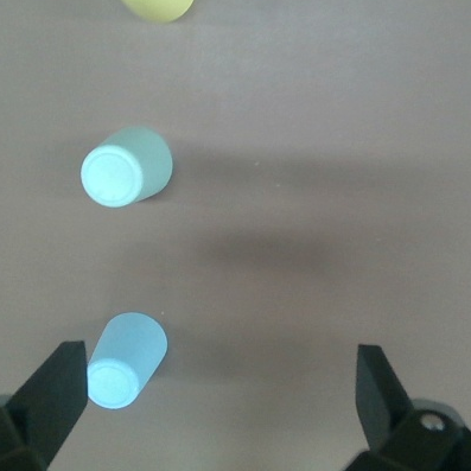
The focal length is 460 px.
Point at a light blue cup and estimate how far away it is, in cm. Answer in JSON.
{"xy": [128, 169], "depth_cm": 39.9}
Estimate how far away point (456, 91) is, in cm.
45.8
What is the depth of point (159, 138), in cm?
47.6
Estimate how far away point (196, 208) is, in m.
0.493
